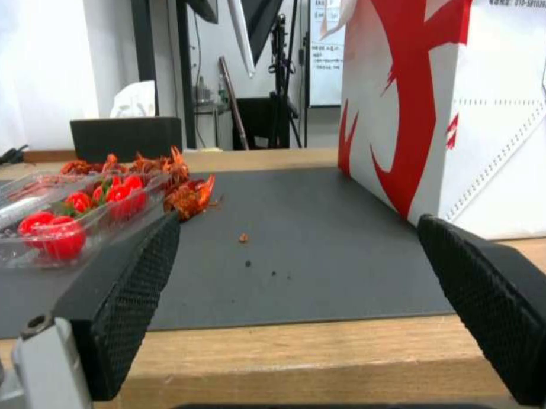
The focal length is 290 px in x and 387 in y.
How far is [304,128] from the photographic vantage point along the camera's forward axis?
8.810 feet

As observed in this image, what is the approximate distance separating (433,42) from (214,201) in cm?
28.9

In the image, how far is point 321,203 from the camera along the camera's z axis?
375 mm

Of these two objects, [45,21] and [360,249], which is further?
[45,21]

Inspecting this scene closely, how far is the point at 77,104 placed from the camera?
72.4 centimetres

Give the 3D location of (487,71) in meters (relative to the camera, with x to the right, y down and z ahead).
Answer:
(0.176, -0.082, 0.233)

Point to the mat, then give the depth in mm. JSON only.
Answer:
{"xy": [243, 236], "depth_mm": 291}

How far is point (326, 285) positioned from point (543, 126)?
221 millimetres

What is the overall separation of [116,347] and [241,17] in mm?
1292

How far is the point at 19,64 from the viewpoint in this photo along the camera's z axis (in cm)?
69.6

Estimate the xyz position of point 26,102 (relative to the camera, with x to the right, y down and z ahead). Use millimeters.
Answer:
(-617, -192, 715)

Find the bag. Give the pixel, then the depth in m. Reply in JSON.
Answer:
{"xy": [463, 94], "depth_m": 0.235}

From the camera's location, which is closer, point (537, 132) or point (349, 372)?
point (349, 372)

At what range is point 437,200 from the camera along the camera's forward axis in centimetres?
25.6

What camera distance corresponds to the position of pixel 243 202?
390 mm

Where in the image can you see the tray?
(66, 213)

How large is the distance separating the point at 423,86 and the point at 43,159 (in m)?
0.868

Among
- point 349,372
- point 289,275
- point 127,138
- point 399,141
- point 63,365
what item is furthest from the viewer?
point 127,138

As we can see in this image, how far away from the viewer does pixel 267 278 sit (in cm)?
22.5

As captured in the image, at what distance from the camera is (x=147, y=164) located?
48.1 cm
